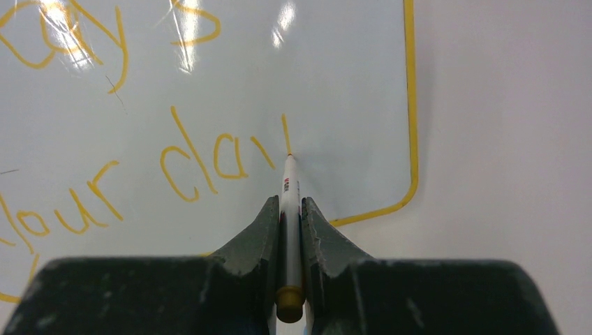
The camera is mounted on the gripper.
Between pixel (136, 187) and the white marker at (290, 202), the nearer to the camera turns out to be the white marker at (290, 202).
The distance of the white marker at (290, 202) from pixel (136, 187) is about 13.1 cm.
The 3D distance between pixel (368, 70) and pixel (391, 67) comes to 1.5 cm.
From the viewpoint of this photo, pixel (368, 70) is 18.8 cm away.
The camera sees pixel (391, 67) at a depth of 18.8 cm.
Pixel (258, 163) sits 21.1 cm from the camera.
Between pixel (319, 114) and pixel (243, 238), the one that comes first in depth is pixel (243, 238).
